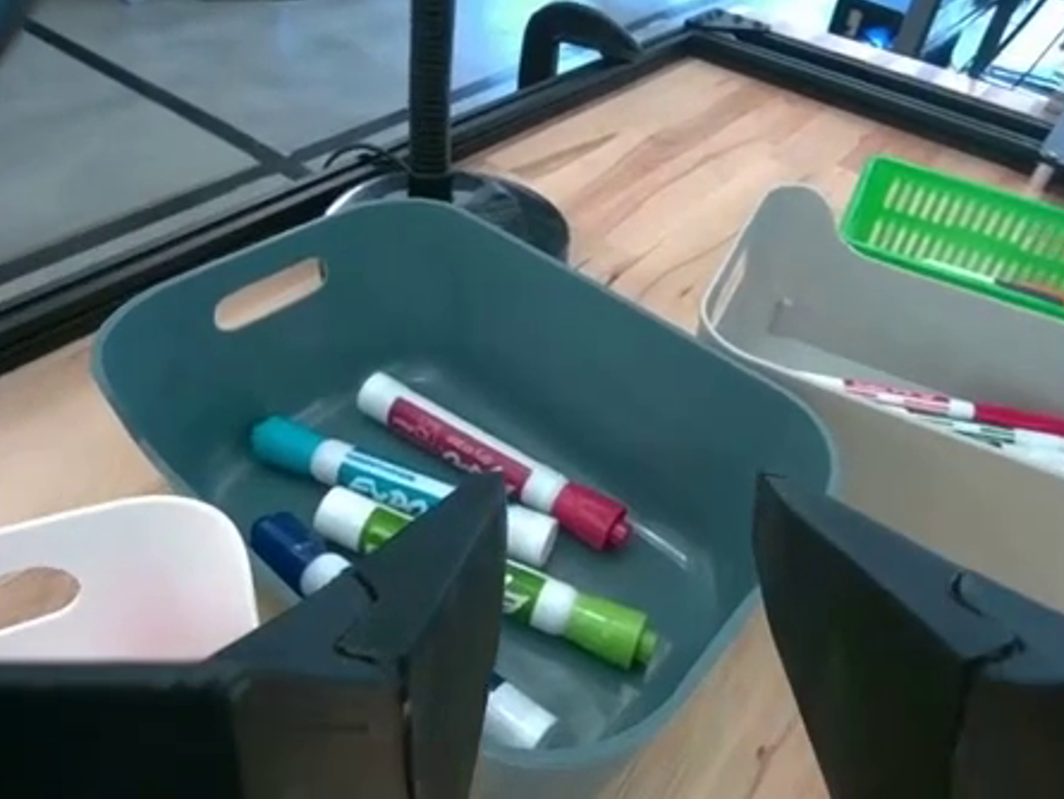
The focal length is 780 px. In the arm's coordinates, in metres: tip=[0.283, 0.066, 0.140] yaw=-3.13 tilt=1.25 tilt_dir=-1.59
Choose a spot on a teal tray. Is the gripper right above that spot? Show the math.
Teal tray: pixel (441, 417)
Going straight down, the gripper lands: below the image
Gap right in the image ~ -0.049 m
Gap up in the image ~ 0.160 m
Image right, in the arm's axes = (cos(yaw), sin(yaw)) = (cos(-3.13), sin(-3.13)) = (-1.000, -0.012)
Image up, in the arm's axes = (-sin(yaw), cos(yaw)) = (0.012, -1.000)
Move = gap right * image right + gap up * image up = -0.049 * (-1.000, -0.012) + 0.160 * (0.012, -1.000) = (0.051, -0.159) m
Goal = tip + move = (0.283, 0.066) + (0.051, -0.159) = (0.334, -0.093) m
Length of the move = sqrt(0.051**2 + (-0.159)**2) = 0.167 m
Lined up (within 0.02 m)? 0.167 >= 0.02, so no
